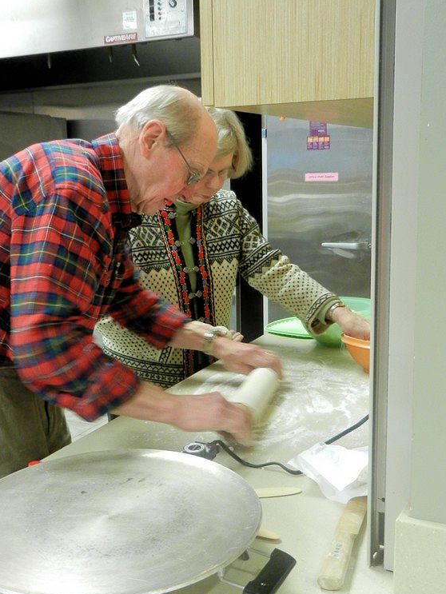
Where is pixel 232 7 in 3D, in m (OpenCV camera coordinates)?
(0.02, -0.50, 1.08)

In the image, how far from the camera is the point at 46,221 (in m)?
1.00

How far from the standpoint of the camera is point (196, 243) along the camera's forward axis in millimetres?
1870

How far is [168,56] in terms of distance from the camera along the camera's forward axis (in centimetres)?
300

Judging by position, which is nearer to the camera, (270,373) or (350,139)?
(270,373)

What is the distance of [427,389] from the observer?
2.40ft

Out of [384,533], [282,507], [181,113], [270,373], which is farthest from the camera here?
[270,373]

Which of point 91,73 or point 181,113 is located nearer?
point 181,113

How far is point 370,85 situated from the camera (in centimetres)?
101

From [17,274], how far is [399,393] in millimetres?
625

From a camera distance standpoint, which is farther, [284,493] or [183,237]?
[183,237]

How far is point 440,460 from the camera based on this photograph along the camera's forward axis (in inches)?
29.2

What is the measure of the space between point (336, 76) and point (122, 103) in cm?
240

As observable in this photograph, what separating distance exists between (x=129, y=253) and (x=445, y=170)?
3.25ft

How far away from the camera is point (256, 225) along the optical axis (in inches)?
80.2

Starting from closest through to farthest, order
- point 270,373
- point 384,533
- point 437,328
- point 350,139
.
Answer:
point 437,328 < point 384,533 < point 270,373 < point 350,139

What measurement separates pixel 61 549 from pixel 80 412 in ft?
1.04

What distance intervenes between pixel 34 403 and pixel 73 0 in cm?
209

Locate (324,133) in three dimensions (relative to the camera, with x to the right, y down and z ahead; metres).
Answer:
(0.53, -0.85, 3.26)

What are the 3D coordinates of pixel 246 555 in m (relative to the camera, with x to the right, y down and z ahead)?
(0.03, 0.35, 0.83)

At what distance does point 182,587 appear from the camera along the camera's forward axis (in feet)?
2.19

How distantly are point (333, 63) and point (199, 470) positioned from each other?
0.69m

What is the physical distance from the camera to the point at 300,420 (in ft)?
4.49
